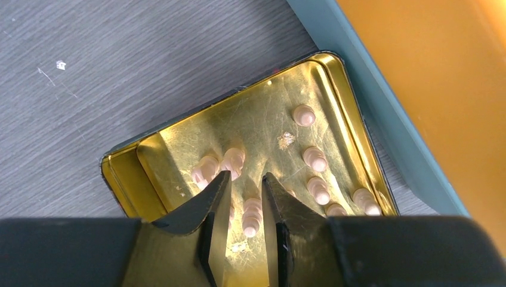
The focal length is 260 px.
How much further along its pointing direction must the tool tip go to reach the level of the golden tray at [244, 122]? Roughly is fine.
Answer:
7 cm
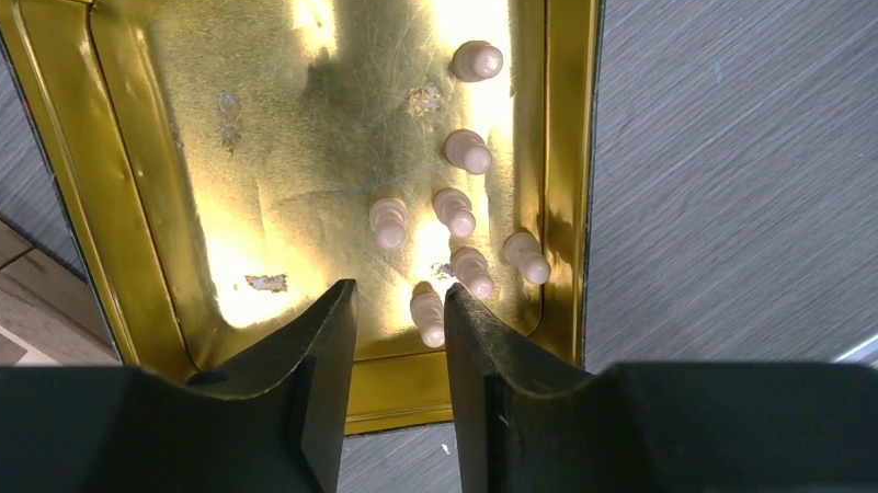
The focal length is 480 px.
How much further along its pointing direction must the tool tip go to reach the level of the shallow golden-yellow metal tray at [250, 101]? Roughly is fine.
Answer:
8 cm
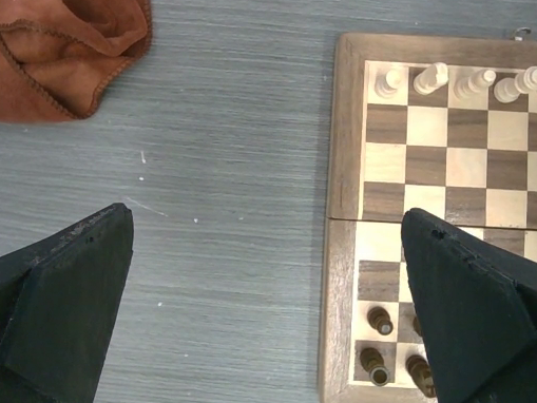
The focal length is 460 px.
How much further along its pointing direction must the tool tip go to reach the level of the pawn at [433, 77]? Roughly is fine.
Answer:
17 cm
